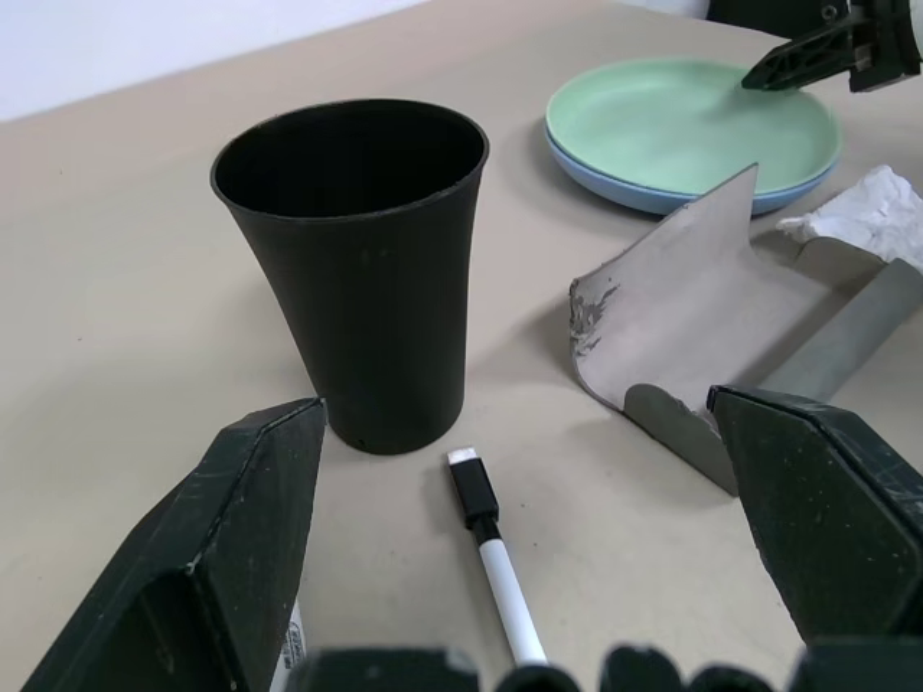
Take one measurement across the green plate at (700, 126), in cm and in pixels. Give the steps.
Actual size: about 18.3 cm
Opposite edges: (548, 126), (838, 126)
Size in the image = 838 - 548 = 290 px
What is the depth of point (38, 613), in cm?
19.1
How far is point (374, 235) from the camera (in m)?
0.147
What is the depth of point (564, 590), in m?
0.187
